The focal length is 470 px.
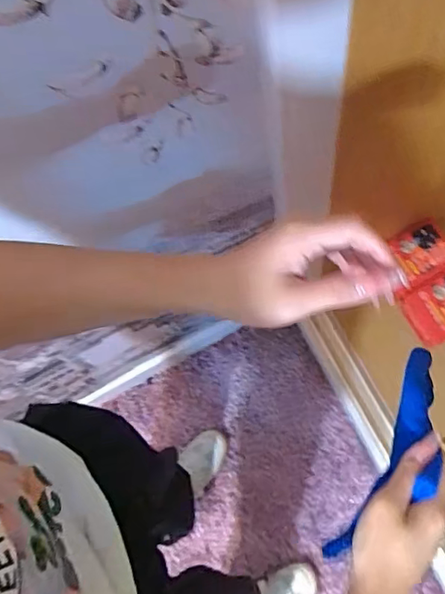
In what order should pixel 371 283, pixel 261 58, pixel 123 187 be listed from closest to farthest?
pixel 371 283 < pixel 261 58 < pixel 123 187

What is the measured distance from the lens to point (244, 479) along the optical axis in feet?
4.088

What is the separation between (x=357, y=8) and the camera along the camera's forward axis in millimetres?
417

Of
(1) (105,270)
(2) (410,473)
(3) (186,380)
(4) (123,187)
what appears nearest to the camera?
(1) (105,270)

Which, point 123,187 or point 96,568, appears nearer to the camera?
point 96,568

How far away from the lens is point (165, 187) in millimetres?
648

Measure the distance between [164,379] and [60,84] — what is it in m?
0.957

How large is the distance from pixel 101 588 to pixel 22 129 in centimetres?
39.0

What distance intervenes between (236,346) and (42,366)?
478 millimetres

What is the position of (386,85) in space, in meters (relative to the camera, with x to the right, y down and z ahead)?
(0.221, -0.284, 0.556)

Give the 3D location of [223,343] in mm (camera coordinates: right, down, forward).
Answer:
(19, 101, 1325)

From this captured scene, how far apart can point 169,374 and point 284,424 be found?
12.44 inches

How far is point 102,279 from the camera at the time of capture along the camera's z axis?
34.2 cm

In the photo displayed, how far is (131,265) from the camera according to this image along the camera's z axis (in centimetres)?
34.2

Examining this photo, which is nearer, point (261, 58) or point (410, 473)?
point (410, 473)

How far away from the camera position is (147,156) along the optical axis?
0.589m

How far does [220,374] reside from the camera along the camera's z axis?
1313mm

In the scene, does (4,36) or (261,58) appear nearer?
(4,36)

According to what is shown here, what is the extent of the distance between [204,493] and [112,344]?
42.1 centimetres

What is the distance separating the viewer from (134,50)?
0.439 metres

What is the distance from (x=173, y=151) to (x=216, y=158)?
0.213ft

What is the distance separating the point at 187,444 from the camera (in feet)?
4.184

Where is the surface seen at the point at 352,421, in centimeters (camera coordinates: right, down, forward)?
(33.1, 28.5, 120.8)
